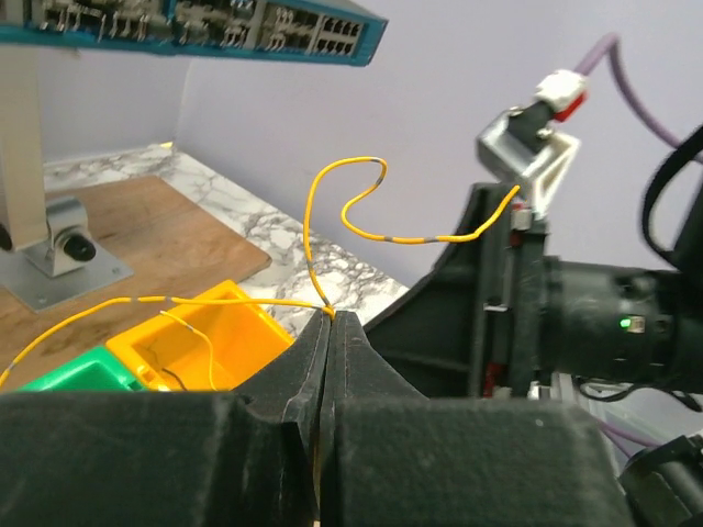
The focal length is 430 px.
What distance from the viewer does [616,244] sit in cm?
57.9

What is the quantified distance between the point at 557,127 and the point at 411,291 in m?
0.472

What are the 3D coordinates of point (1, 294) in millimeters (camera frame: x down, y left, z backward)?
(22, 297, -358)

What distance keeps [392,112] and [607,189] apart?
308mm

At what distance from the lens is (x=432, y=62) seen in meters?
0.575

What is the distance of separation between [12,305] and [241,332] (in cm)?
19.1

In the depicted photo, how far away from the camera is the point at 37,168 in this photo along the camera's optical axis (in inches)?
12.64

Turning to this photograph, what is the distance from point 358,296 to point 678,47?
1.564 feet

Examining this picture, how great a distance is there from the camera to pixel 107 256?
17.43 inches

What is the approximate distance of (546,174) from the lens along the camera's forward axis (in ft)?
0.710

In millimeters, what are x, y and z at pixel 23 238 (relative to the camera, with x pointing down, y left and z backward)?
(-24, 270, -347)

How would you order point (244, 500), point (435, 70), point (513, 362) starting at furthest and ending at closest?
point (435, 70) → point (513, 362) → point (244, 500)

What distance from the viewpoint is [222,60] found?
2.226 ft

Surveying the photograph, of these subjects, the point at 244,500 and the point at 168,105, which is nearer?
the point at 244,500

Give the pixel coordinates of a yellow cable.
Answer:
[308, 225]

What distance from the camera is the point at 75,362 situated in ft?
0.811

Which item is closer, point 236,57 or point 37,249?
point 236,57

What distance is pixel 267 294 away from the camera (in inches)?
20.81
